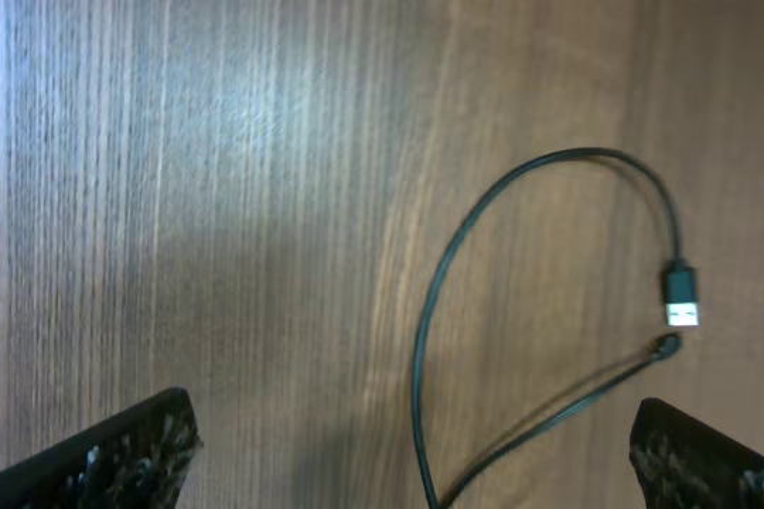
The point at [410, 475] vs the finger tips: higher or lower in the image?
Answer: Lower
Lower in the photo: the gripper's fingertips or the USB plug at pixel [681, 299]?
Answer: The gripper's fingertips
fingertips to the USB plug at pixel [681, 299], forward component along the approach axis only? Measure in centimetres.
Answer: Approx. 12.4 cm
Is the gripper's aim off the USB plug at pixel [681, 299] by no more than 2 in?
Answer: No
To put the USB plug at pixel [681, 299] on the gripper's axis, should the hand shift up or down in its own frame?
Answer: Down
